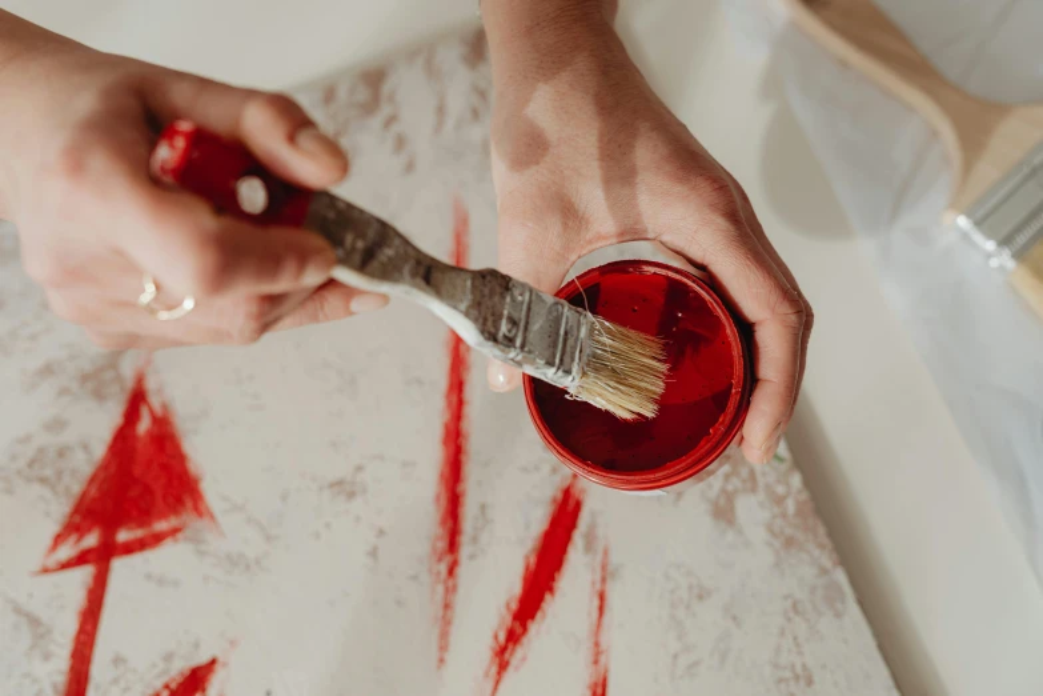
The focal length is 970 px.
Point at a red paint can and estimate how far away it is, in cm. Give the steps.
Location: (685, 396)
Edges: (618, 490), (690, 274)
Size in the image = sqrt((690 - 618)**2 + (490 - 274)**2) = 228 px
Actual size ~ 7.3 cm
Distance = focal length * actual size / size in the image = 970 * 7.3 / 228 = 31.1 cm
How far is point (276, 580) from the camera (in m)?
0.39
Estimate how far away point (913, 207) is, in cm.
44.5
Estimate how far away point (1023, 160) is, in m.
0.41
